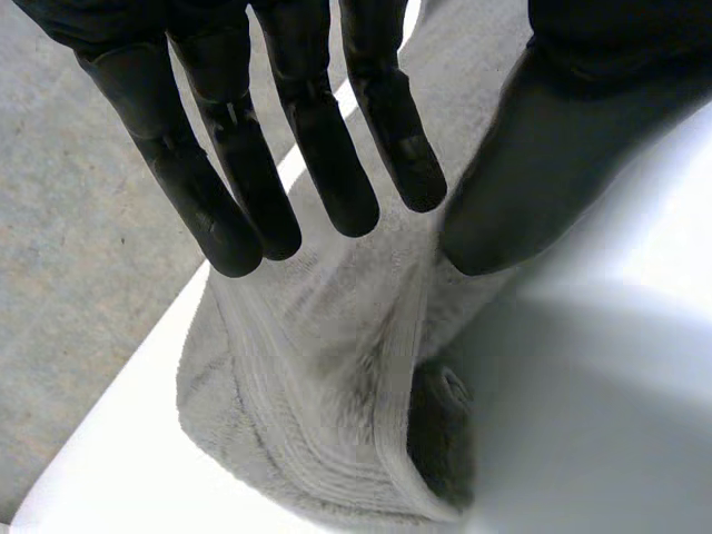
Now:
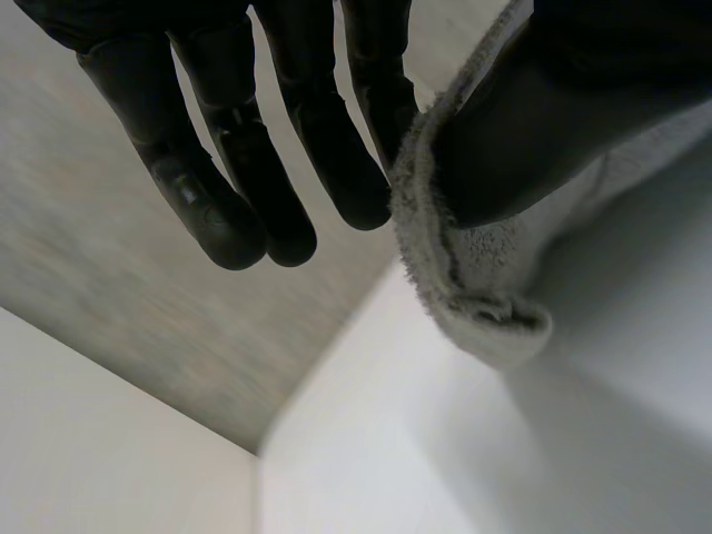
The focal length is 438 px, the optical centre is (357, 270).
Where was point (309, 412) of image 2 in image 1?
[68, 463]
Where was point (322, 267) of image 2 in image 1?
[93, 297]
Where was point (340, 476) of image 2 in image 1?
out of view
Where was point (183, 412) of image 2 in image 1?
out of view
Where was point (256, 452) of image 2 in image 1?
[5, 520]
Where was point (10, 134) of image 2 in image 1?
out of view
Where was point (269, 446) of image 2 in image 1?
[22, 510]
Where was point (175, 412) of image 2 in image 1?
out of view
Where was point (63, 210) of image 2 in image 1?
out of view
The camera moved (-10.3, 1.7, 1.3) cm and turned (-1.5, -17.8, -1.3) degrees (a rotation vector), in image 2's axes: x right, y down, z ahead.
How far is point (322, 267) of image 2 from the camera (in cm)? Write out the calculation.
Same point in image 1: (93, 297)
Lens distortion: small
Without the rotation = (93, 297) rotated by (1.5, 17.8, 1.3) degrees = (253, 279)
Shift in x = 253 - 322 = -69 px
Pixels from centre = 253 - 357 = -104 px
Depth = (focal length * move right - pixels from centre * move ahead) / shift = (438 * (-10.3) - (-104) * 1.3) / (-69) = (-4511.4 - (-135.2)) / (-69) = -4376.2 / (-69) = 63.4 cm
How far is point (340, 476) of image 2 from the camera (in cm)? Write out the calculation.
Same point in image 1: out of view, so can't triangulate
Depth ≈ 39.2 cm
